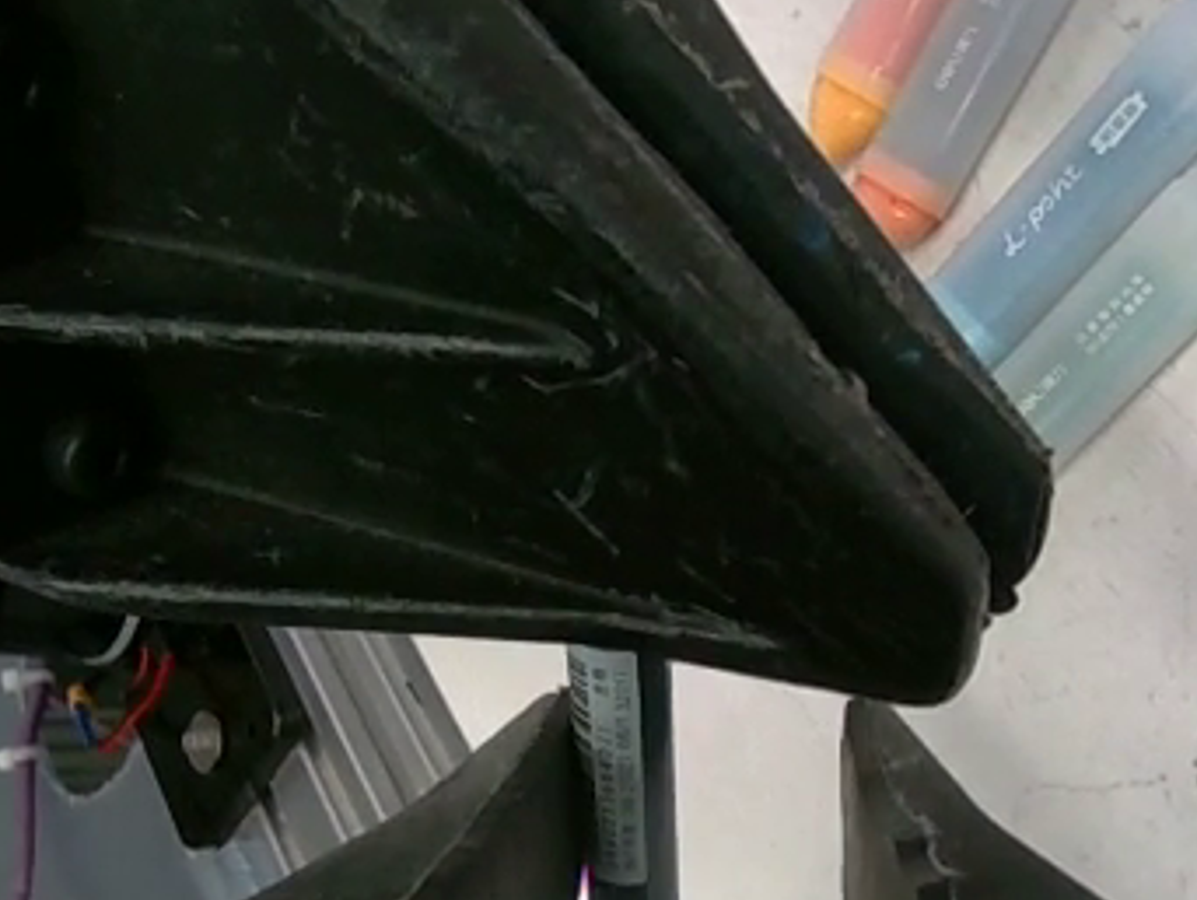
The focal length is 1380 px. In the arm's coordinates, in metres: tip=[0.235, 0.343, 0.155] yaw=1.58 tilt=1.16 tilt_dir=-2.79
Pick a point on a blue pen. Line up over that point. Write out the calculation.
Blue pen: pixel (1195, 68)
Going straight down, the gripper lands at: (1180, 756)
Offset right in the picture ≈ 0.015 m
Offset up in the picture ≈ 0.125 m
Picture right, in the arm's axes = (cos(yaw), sin(yaw)) = (cos(1.58), sin(1.58)) = (-0.009, 1.000)
Picture up, in the arm's axes = (-sin(yaw), cos(yaw)) = (-1.000, -0.009)
Move = offset right * picture right + offset up * picture up = 0.015 * (-0.009, 1.000) + 0.125 * (-1.000, -0.009) = (-0.125, 0.014) m
Goal = tip + move = (0.235, 0.343) + (-0.125, 0.014) = (0.110, 0.357) m
Distance to move = sqrt((-0.125)^2 + 0.014^2) = 0.126 m
Lined up before the move (within 0.02 m)? 0.126 >= 0.02, so no
